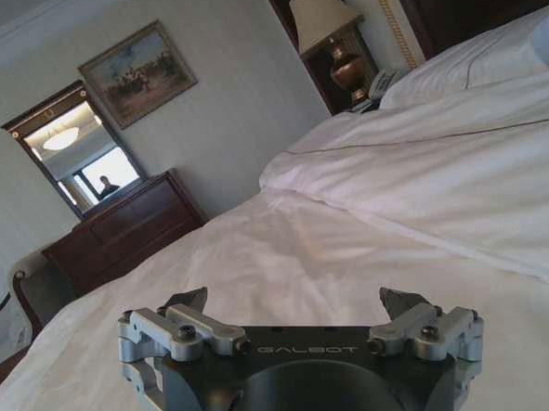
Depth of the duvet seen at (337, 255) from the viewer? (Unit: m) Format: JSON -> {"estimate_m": 0.58}
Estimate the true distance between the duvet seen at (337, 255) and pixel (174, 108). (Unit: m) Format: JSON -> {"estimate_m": 2.98}
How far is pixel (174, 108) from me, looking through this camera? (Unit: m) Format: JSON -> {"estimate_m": 3.24}
